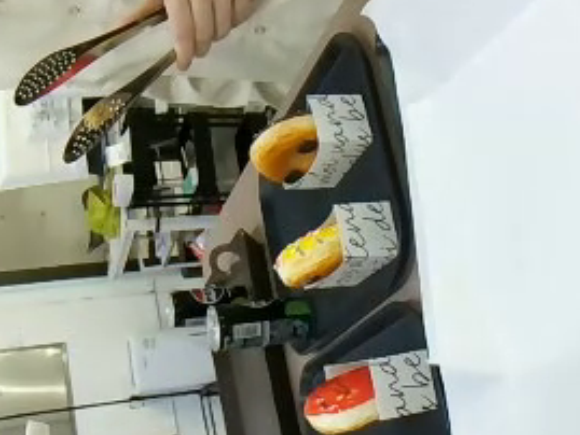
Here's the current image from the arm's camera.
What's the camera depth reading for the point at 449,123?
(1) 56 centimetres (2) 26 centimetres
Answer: (1)
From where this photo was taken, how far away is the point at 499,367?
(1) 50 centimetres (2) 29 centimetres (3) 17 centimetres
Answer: (1)
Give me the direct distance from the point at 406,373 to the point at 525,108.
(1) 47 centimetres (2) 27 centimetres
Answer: (2)
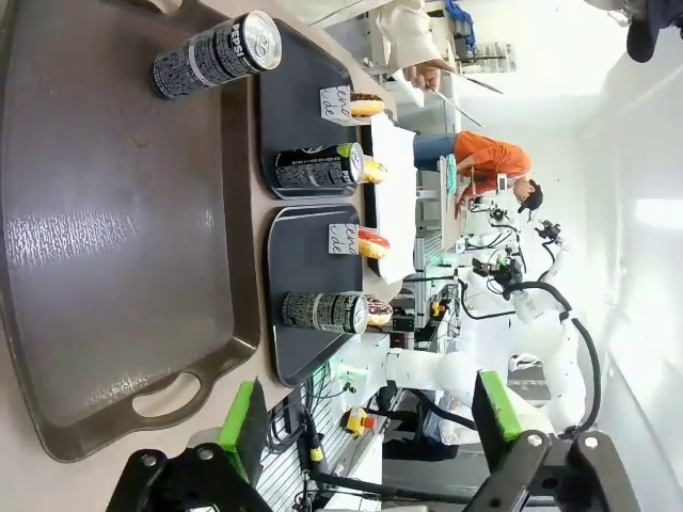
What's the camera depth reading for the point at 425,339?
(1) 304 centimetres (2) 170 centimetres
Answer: (1)
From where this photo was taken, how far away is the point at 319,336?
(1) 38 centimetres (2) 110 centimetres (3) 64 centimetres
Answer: (3)
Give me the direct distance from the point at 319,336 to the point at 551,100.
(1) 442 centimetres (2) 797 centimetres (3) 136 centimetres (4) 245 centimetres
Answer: (1)
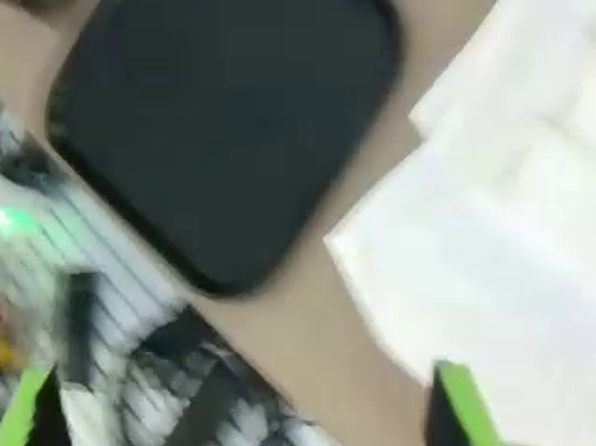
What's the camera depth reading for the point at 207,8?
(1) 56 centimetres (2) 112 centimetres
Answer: (1)
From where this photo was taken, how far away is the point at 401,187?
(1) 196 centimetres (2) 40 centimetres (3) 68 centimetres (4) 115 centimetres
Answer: (2)
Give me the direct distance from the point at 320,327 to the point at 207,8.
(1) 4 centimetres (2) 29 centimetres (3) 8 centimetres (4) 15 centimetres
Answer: (2)
